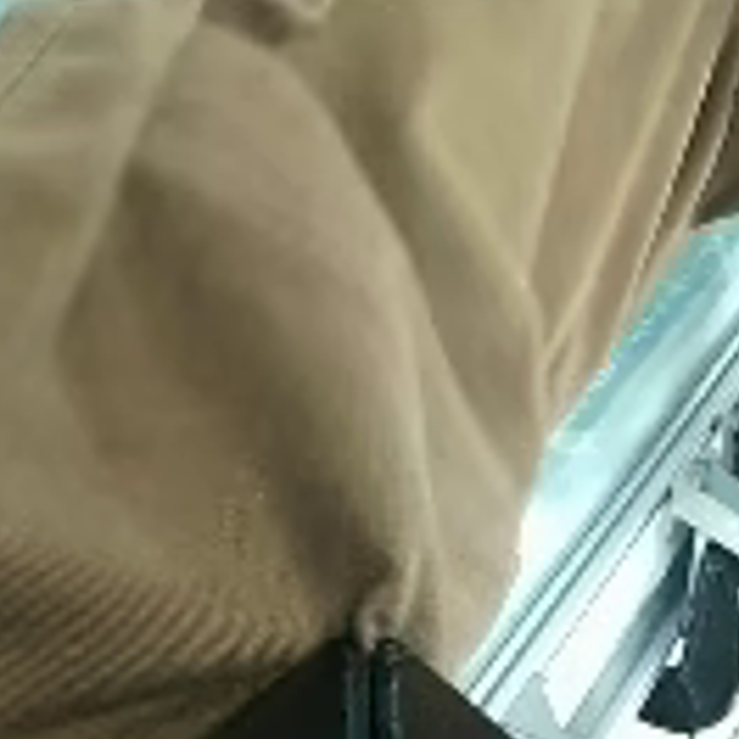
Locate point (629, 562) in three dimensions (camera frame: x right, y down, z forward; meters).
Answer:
(0.111, 0.083, 0.570)

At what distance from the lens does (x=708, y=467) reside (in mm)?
586

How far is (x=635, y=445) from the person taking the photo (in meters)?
0.554

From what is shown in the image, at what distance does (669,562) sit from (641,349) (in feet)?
0.435

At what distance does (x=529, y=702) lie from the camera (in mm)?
513

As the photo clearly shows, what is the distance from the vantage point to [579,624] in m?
0.539

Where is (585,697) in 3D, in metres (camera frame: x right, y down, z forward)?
(0.095, 0.144, 0.581)

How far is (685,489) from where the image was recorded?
22.60 inches

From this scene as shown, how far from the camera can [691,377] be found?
59.7 cm

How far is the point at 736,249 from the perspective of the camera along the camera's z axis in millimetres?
599

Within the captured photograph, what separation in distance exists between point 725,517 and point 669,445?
0.040 meters

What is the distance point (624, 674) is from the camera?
60.8cm

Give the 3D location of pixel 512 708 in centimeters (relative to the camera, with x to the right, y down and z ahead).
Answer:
(5.4, 12.7, 49.7)

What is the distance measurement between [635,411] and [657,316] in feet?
0.131

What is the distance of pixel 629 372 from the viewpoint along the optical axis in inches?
20.46
